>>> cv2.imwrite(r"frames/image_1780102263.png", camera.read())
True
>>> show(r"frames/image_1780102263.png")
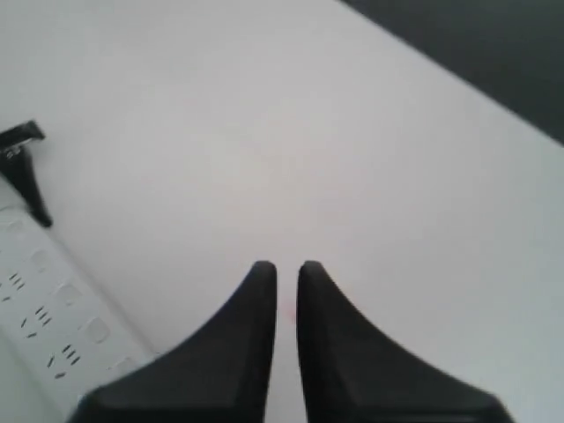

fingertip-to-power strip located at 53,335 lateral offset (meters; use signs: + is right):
-0.177
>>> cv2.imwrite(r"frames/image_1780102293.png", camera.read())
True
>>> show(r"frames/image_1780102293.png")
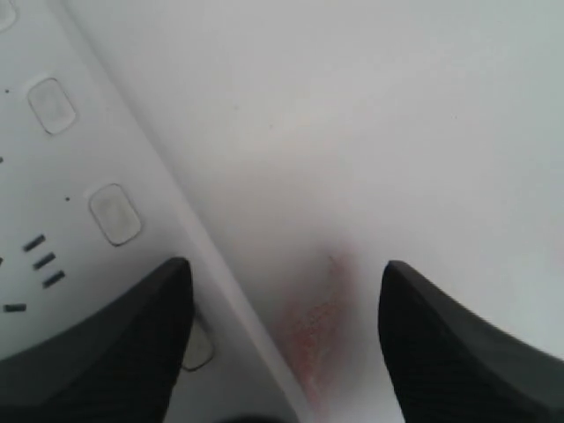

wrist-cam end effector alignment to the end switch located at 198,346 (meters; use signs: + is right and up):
[-0.025, -0.009]
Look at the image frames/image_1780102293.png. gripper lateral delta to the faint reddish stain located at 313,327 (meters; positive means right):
0.009
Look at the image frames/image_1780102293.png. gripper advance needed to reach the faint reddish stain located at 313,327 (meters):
0.014
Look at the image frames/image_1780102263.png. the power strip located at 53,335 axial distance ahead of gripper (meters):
0.183
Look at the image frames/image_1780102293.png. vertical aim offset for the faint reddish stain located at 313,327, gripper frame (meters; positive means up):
-0.015
